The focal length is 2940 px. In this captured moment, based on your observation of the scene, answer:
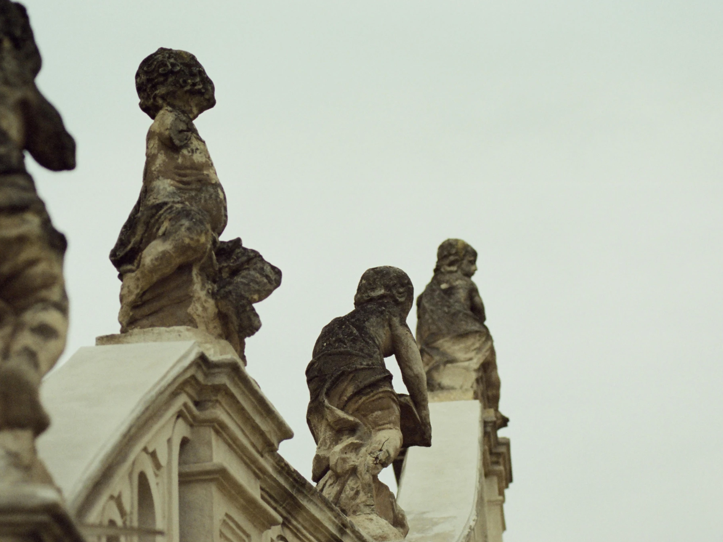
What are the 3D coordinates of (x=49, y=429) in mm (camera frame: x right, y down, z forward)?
(-1047, 530, 9851)

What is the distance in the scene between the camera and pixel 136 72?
13.9 m

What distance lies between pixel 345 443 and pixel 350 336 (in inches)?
40.3

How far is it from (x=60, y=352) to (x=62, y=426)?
7.09ft

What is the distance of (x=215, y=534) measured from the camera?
11872 millimetres

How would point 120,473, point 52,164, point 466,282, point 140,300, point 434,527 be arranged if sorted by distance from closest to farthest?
point 52,164, point 120,473, point 140,300, point 434,527, point 466,282

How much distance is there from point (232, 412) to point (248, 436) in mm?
308

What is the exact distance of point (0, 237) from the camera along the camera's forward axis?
7.83 meters

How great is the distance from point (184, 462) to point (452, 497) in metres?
9.56

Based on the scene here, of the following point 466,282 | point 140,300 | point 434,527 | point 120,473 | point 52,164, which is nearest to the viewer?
point 52,164

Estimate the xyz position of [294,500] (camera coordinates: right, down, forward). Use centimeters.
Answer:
(-31, 107, 1376)

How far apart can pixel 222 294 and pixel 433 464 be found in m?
9.58

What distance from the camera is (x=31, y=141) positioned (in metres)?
8.44

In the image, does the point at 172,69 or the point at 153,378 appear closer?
the point at 153,378

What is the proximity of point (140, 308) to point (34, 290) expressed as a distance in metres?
5.06

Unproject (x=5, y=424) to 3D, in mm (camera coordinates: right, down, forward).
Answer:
(-935, 404, 7728)

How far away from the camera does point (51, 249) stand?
8.02 metres

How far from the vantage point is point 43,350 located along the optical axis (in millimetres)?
7908

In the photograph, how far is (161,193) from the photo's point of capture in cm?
1339

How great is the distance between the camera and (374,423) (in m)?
17.3

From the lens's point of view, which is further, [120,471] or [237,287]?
[237,287]

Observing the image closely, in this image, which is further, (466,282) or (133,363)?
(466,282)

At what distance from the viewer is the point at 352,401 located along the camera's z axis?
17236 mm
